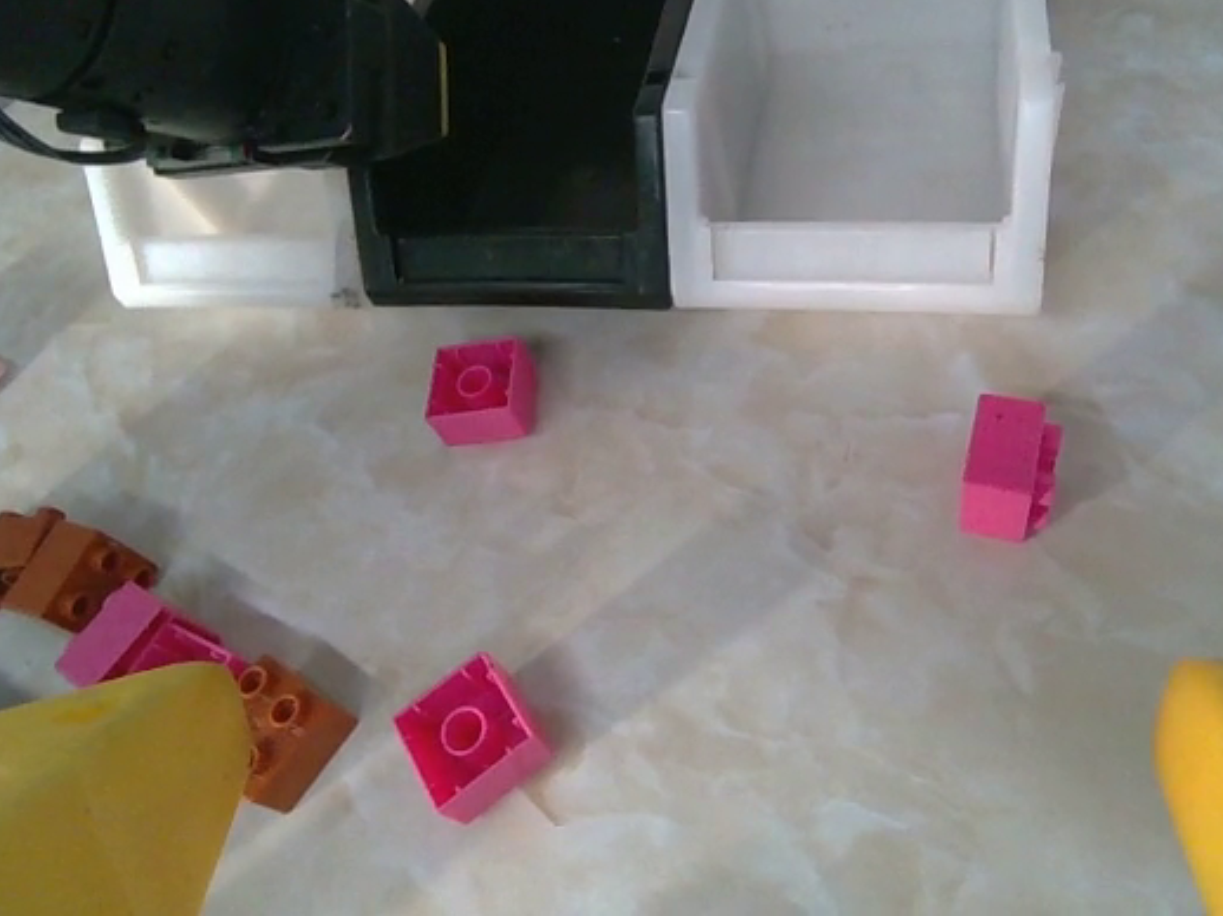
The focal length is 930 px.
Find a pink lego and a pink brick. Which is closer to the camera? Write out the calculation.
Pink lego: pixel (473, 740), depth ≈ 25.8 cm
Pink brick: pixel (485, 385), depth ≈ 33.4 cm
Depths: 25.8 < 33.4
Closer to the camera: pink lego
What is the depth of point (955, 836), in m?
0.237
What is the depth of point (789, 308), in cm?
31.5
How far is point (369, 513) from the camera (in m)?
0.332
